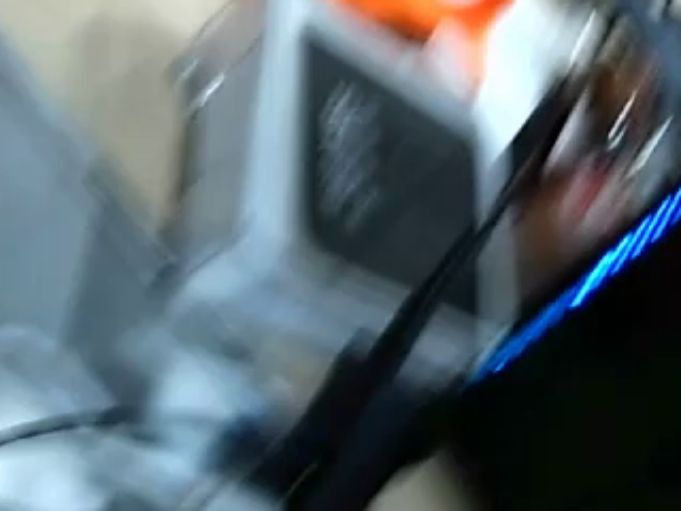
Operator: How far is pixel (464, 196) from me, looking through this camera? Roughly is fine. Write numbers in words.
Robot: thirty-eight centimetres
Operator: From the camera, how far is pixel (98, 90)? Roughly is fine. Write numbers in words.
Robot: thirty-five centimetres
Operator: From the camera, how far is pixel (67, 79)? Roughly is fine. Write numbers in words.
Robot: thirty-four centimetres
